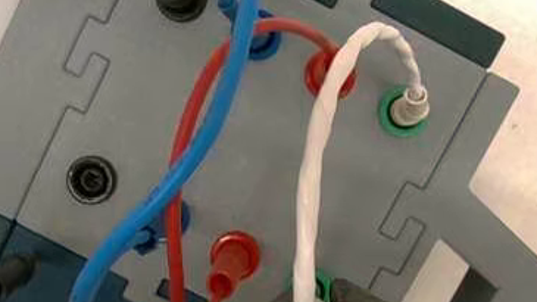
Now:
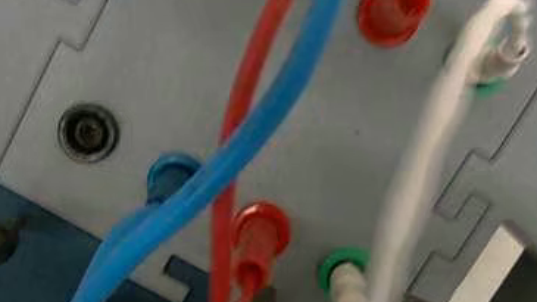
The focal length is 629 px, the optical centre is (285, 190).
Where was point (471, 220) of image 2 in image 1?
[410, 239]
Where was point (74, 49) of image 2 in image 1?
[79, 112]
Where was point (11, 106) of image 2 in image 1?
[28, 161]
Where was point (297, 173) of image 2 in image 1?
[264, 206]
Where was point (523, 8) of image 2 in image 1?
[438, 64]
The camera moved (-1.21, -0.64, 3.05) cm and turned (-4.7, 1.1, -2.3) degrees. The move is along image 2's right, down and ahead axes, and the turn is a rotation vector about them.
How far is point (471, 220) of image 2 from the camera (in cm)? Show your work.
Match in image 1: (410, 239)
Lens distortion: small
Without the rotation = (410, 239) rotated by (4.7, -1.1, 2.3) degrees = (396, 192)
Parallax in x = 396 - 471 = -75 px
Pixels from centre = 396 - 285 = 111 px
Depth = (focal length * move right - pixels from centre * move ahead) / parallax = (629 * (-1.21) - 111 * 3.05) / (-75) = (-761.09 - 338.55) / (-75) = -1099.64 / (-75) = 14.7 cm
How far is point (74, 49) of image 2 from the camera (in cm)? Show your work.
Match in image 1: (79, 112)
Lens distortion: small
Without the rotation = (79, 112) rotated by (4.7, -1.1, 2.3) degrees = (67, 50)
Parallax in x = 67 - 74 = -7 px, too small to triangulate
Estimated depth ≈ 14.1 cm
